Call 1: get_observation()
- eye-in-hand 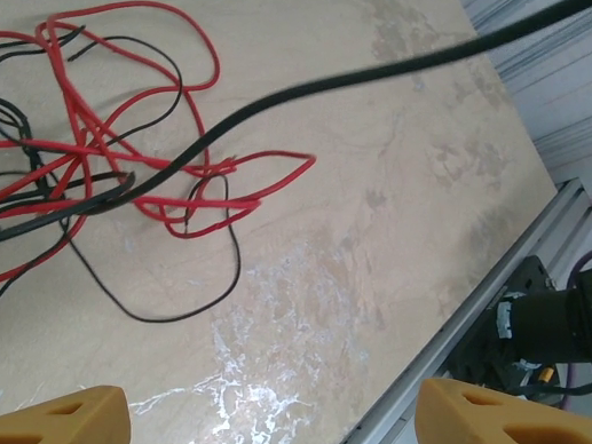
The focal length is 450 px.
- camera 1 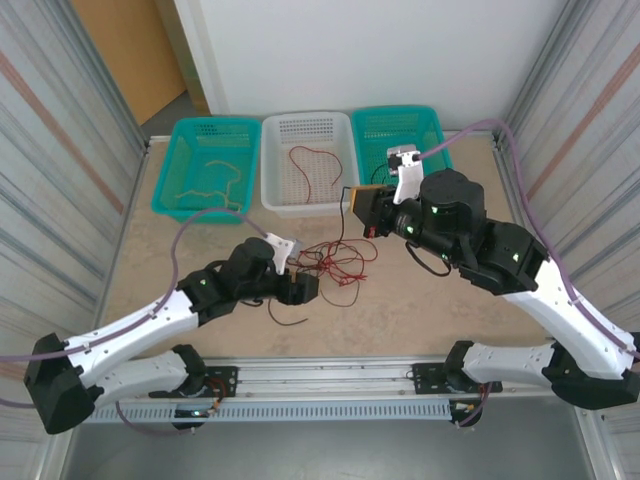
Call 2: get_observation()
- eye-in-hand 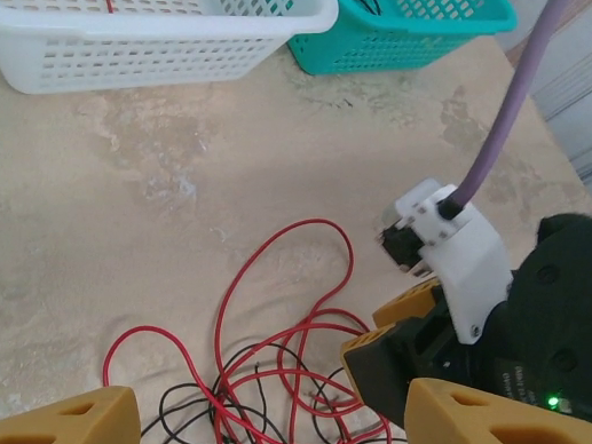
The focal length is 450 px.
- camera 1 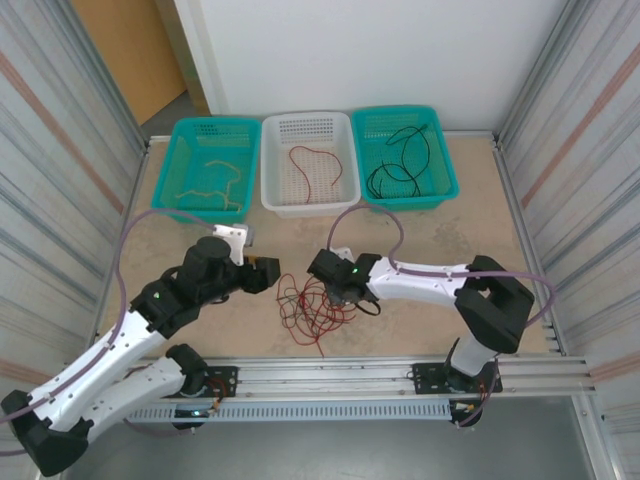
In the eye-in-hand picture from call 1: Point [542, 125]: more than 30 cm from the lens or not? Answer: Yep
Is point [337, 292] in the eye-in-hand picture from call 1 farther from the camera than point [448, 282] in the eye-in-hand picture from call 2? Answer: Yep
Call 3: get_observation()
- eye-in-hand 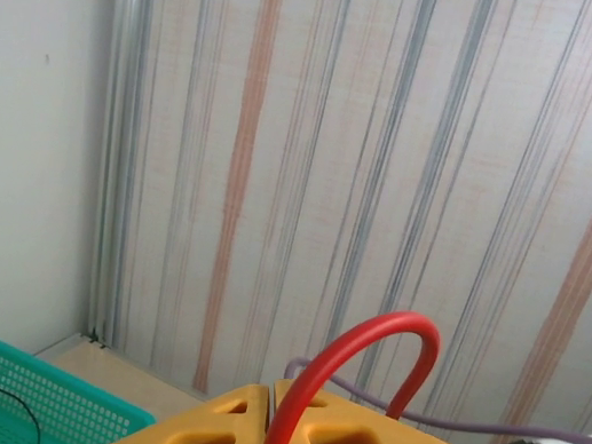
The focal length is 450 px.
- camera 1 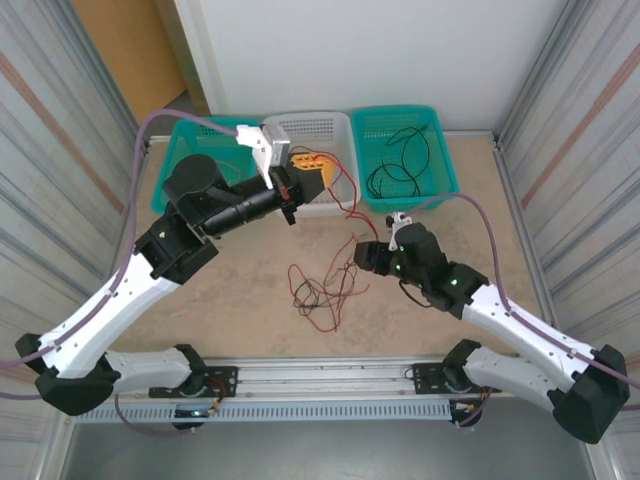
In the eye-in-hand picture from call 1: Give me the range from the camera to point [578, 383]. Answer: 44.7 cm
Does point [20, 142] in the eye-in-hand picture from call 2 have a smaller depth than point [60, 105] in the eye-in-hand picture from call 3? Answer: Yep
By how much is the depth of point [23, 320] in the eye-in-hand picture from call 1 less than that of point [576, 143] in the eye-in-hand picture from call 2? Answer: 51.2 cm
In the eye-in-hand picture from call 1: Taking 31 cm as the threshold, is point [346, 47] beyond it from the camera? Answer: Yep
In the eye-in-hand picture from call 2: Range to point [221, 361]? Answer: 29.0 cm
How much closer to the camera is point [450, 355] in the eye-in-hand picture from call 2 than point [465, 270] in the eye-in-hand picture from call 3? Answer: 45.1 cm
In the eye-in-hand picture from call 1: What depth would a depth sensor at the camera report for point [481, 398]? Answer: 8.1 cm
